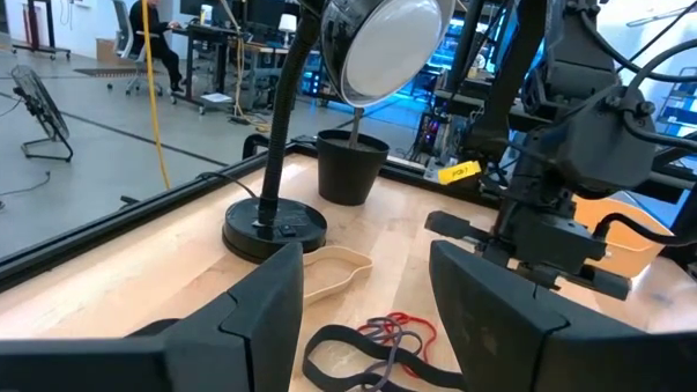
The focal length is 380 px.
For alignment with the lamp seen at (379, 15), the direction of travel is right.
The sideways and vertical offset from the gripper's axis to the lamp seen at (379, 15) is 1.0 in right and 3.2 in up.
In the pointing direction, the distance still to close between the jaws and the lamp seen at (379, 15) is 8.4 in.
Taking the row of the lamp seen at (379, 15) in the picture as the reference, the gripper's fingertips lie below it.
